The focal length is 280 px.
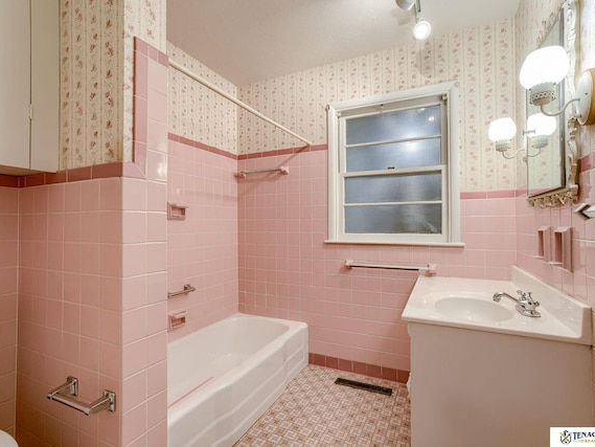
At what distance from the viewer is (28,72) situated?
1099 millimetres

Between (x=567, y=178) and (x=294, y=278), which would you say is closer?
(x=567, y=178)

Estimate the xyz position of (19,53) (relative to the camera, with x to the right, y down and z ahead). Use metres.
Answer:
(-1.08, -0.66, 1.07)

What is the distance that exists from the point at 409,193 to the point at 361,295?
884mm

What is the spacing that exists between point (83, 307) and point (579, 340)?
5.97 ft

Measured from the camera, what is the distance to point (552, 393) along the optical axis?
106cm

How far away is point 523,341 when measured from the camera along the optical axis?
1094 mm

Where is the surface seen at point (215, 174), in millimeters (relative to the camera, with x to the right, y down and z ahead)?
(-711, -427, 2446)

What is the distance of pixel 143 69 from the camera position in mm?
1051

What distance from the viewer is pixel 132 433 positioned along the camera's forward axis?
101cm

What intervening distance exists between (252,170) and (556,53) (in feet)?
6.88

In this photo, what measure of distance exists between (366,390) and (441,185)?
157 centimetres

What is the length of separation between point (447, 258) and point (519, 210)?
0.51 metres

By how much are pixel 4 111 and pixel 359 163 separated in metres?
2.10

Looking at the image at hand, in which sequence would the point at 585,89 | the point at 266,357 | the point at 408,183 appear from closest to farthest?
1. the point at 585,89
2. the point at 266,357
3. the point at 408,183

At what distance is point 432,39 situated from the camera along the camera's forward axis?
6.79ft

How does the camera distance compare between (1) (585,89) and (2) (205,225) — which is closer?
(1) (585,89)

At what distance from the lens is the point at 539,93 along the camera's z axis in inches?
41.9

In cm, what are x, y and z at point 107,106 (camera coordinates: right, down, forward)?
(-71, -44, 104)

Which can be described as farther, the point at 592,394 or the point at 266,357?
the point at 266,357

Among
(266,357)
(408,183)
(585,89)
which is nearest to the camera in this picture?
(585,89)

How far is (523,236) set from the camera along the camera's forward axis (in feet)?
5.69

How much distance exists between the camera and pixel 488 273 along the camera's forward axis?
76.1 inches
